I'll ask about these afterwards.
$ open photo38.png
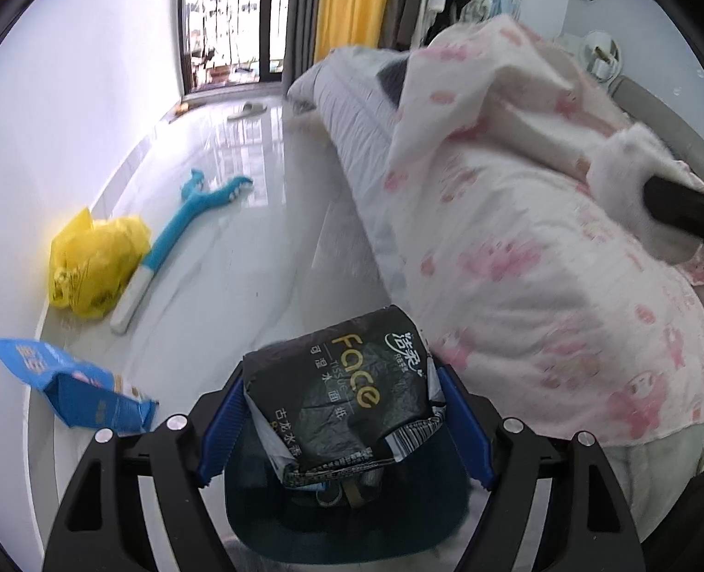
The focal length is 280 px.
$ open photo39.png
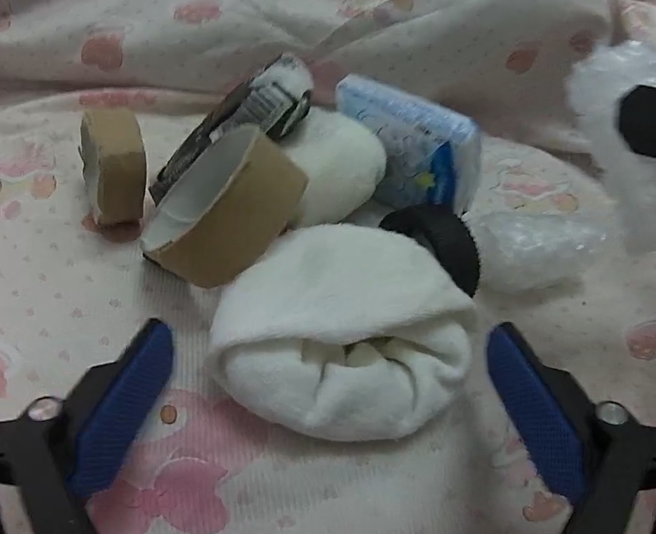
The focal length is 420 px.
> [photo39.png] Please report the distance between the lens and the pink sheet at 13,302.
12.1 cm.
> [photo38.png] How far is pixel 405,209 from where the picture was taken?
33.8 cm.
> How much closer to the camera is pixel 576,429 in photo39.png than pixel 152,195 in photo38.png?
75.9 cm.
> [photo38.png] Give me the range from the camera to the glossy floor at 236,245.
72.0 cm.
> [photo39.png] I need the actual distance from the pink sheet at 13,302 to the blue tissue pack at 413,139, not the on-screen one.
17.1 cm.
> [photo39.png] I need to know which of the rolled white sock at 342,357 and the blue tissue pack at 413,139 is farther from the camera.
The blue tissue pack.
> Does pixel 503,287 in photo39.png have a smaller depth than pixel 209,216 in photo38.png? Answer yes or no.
Yes.
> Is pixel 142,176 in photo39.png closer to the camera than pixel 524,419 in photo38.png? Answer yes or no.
Yes.
